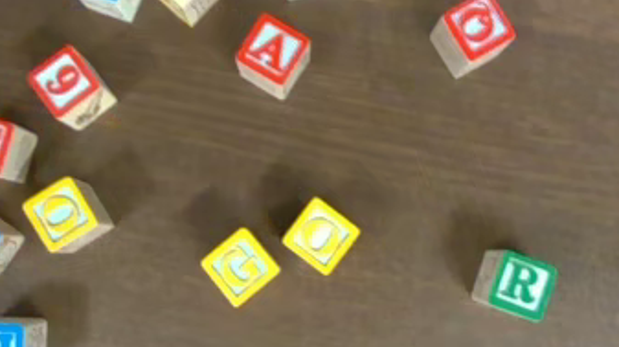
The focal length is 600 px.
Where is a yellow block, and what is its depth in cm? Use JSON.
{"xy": [243, 268], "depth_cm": 31.2}
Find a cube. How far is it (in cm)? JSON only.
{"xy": [274, 50], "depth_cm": 31.6}
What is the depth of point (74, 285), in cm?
34.1
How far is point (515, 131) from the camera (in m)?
0.348
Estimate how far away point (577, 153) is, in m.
0.348
